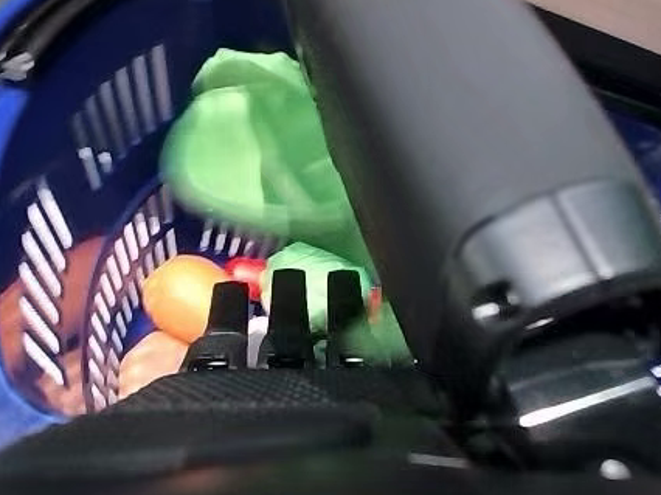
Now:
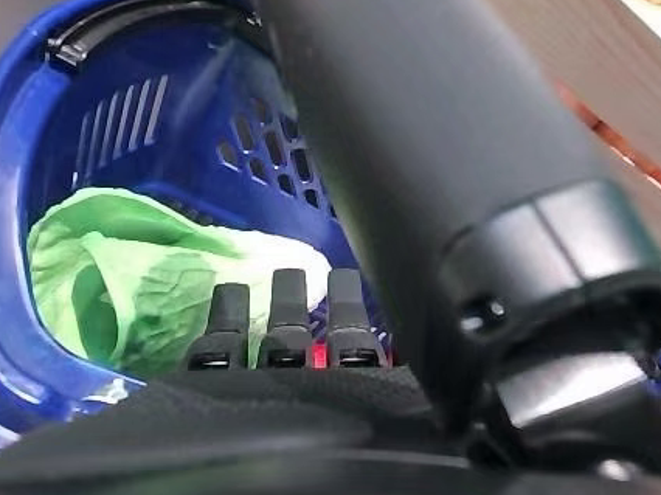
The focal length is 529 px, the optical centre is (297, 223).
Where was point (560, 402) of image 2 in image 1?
moved
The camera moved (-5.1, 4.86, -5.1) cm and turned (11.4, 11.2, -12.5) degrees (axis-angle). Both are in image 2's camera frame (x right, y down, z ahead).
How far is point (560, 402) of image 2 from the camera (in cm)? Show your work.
Same point in image 1: it moved, so can't triangulate
Depth ≈ 5.8 cm
